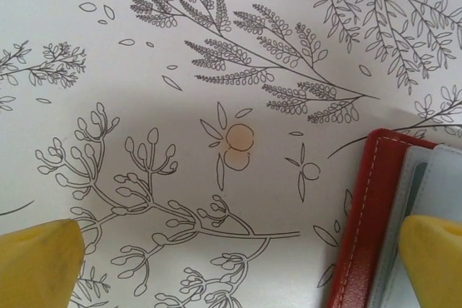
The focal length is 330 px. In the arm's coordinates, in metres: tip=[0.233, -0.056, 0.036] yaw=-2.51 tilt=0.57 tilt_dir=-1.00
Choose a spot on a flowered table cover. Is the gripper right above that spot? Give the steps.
Flowered table cover: at (185, 75)
Going straight down, the gripper lands at: (239, 214)
Offset right in the picture ≈ -0.020 m
Offset up in the picture ≈ 0.052 m
Picture right, in the arm's axes = (cos(yaw), sin(yaw)) = (cos(-2.51), sin(-2.51)) = (-0.807, -0.590)
Picture up, in the arm's axes = (-sin(yaw), cos(yaw)) = (0.590, -0.807)
Move = offset right * picture right + offset up * picture up = -0.020 * (-0.807, -0.590) + 0.052 * (0.590, -0.807) = (0.047, -0.030) m
New position = tip + move = (0.233, -0.056) + (0.047, -0.030) = (0.280, -0.086) m
Length of the move = sqrt(0.047^2 + (-0.030)^2) = 0.056 m
Lined up (within 0.02 m)? 0.056 >= 0.02, so no
